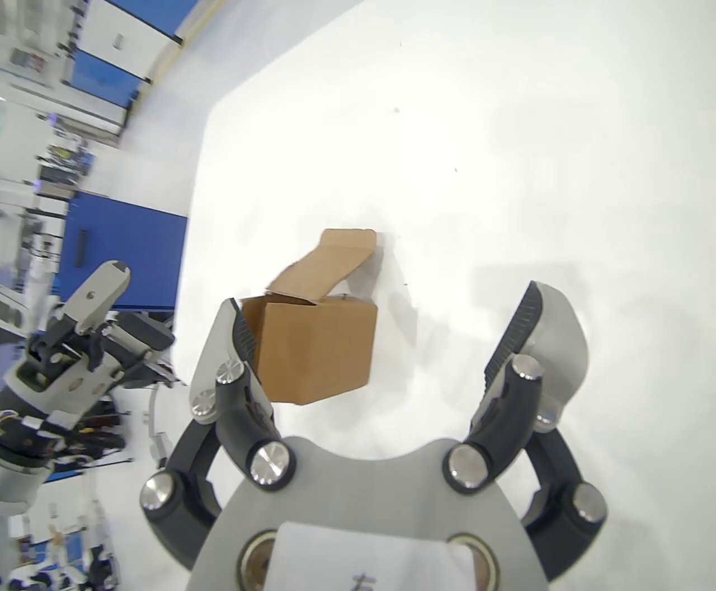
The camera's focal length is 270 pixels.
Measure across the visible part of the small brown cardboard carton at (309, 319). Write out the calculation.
Physical size ≈ 13.7 cm
Edges: (309, 252), (311, 401)
Size in the image = √((311 - 309)² + (401 - 252)²) = 149 px
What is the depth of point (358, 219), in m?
0.29
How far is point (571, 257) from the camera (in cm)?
18.2
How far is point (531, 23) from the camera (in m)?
0.21
